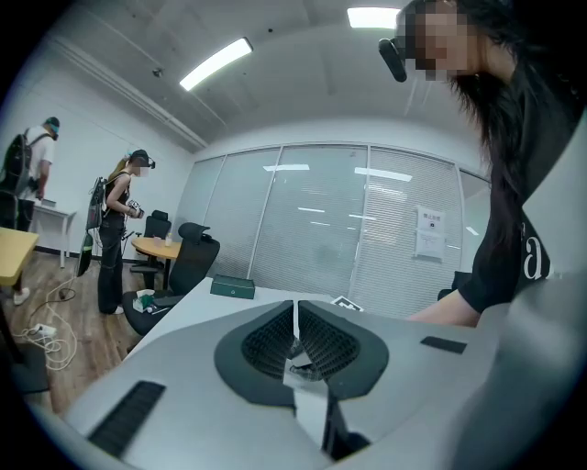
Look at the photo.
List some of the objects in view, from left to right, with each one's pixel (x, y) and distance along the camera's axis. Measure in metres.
- black office chair: [198, 251], 0.937 m
- white desk: [198, 306], 0.478 m
- dark green box: [224, 285], 0.660 m

